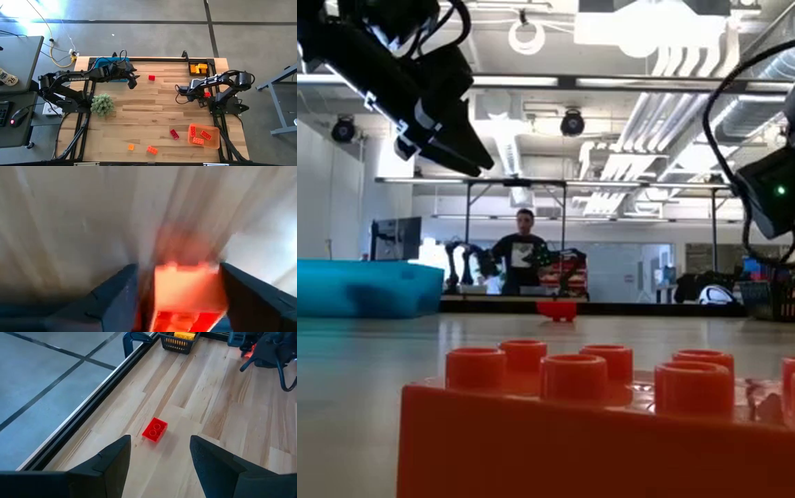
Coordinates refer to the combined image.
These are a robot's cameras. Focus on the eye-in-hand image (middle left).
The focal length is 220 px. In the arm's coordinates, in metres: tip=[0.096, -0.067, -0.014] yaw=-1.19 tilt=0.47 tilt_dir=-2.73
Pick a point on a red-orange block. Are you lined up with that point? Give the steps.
Red-orange block: at (185, 301)
Going straight down, the gripper lands at: (179, 272)
Error right in the image ≈ 0.000 m
Error up in the image ≈ 0.006 m, after correcting for the viewing angle (in raw pixels, the point is below the landing spot)
Image right, in the arm's axes = (cos(yaw), sin(yaw)) = (cos(-1.19), sin(-1.19)) = (0.372, -0.928)
Image up, in the arm's axes = (-sin(yaw), cos(yaw)) = (0.928, 0.372)
Move = error right × image right + error up × image up = 0.000 × (0.372, -0.928) + 0.006 × (0.928, 0.372) = (0.006, 0.002) m
New position = tip + move = (0.096, -0.067) + (0.006, 0.002) = (0.102, -0.065) m
Distance to move = √(0.006² + 0.002²) = 0.006 m
Lined up (within 0.02 m)? 0.006 < 0.02, so yes
